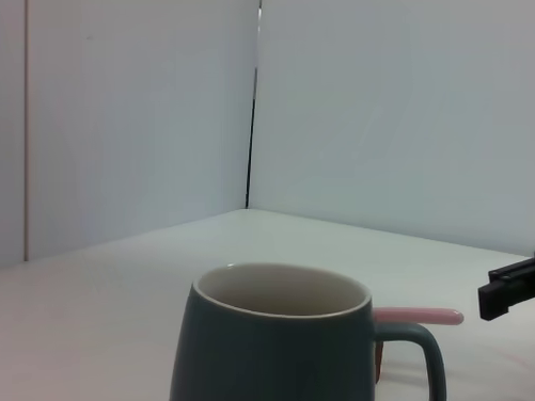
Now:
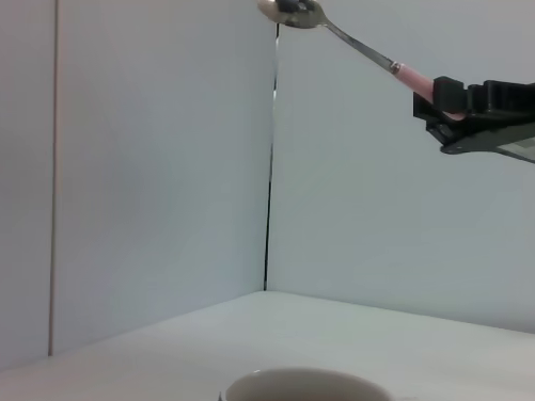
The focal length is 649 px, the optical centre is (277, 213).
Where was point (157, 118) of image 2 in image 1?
[136, 22]
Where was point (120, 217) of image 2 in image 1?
[96, 124]
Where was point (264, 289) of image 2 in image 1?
[246, 207]
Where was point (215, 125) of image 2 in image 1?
[197, 33]
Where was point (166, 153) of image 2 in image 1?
[145, 59]
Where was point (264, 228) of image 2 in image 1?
[247, 146]
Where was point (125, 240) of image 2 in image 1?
[102, 149]
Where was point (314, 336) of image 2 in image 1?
[294, 252]
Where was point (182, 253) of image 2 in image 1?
[162, 166]
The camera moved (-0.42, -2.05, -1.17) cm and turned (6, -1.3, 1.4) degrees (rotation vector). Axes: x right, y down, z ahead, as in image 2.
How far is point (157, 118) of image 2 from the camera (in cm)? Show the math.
Same point in image 1: (136, 22)
Lens distortion: small
Without the rotation = (136, 22) rotated by (-6, 1.3, -1.4) degrees = (151, 98)
Disparity in y = 98 - 118 = -20 px
Pixels from centre = 98 - 213 = -115 px
Depth = (focal length * move down - pixels from centre * move ahead) / disparity = (649 * (-2.05) - (-115) * (-1.17)) / (-20) = (-1330.45 - 134.55) / (-20) = -1465 / (-20) = 73.2 cm
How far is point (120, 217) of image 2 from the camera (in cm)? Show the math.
Same point in image 1: (96, 124)
Lens distortion: small
Without the rotation = (96, 124) rotated by (-6, 1.3, -1.4) degrees = (112, 197)
Disparity in y = 197 - 217 = -20 px
Pixels from centre = 197 - 213 = -16 px
Depth = (focal length * move down - pixels from centre * move ahead) / disparity = (649 * (-2.05) - (-16) * (-1.17)) / (-20) = (-1330.45 - 18.72) / (-20) = -1349.17 / (-20) = 67.5 cm
